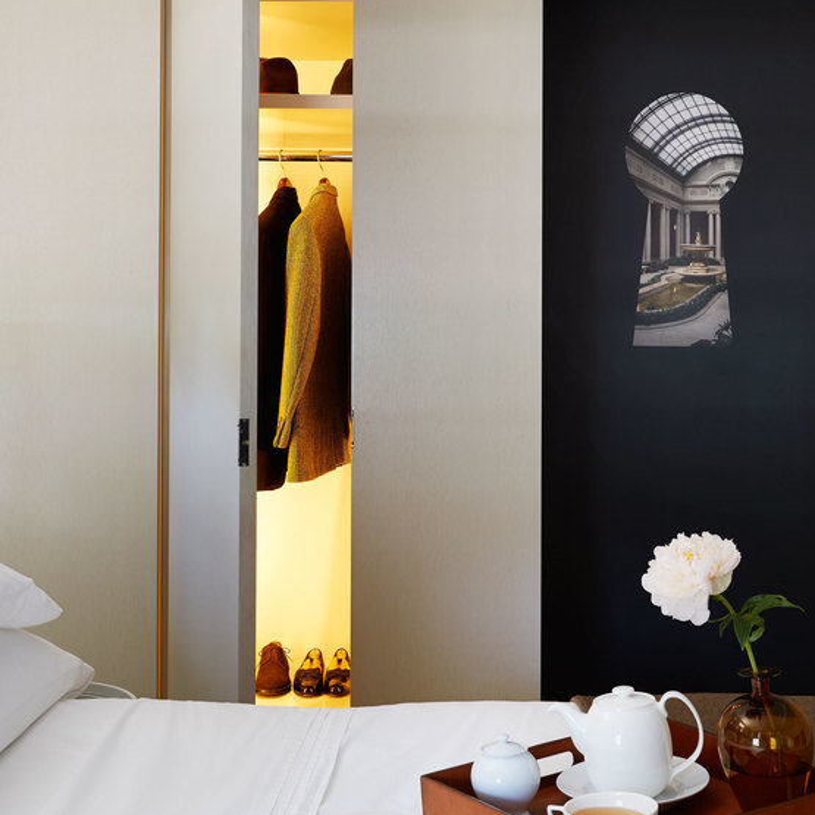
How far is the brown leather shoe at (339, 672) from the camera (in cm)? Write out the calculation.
Edge pixels: (338, 648), (338, 697)
Real size across the view ~ 14.9 cm
Size in pixels = 697 - 648 = 49 px
Focal length ~ 1090 px
Distance from the camera = focal length * real size / size in pixels = 1090 * 14.9 / 49 = 331.4 cm
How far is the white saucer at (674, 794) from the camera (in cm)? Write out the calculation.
Edge pixels: (556, 787), (710, 778)
Real size across the view ~ 17.9 cm
Size in pixels = sqrt((710 - 556)**2 + (787 - 778)**2) = 154 px
Distance from the camera = focal length * real size / size in pixels = 1090 * 17.9 / 154 = 126.7 cm
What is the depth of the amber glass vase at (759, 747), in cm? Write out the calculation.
Edge pixels: (763, 670), (763, 807)
Real size across the view ~ 16.2 cm
Size in pixels = 807 - 670 = 137 px
Distance from the camera = focal length * real size / size in pixels = 1090 * 16.2 / 137 = 128.9 cm
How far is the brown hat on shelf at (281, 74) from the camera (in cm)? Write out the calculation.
Edge pixels: (259, 76), (297, 76)
Real size across the view ~ 11.3 cm
Size in pixels = 297 - 259 = 38 px
Distance from the camera = focal length * real size / size in pixels = 1090 * 11.3 / 38 = 324.1 cm
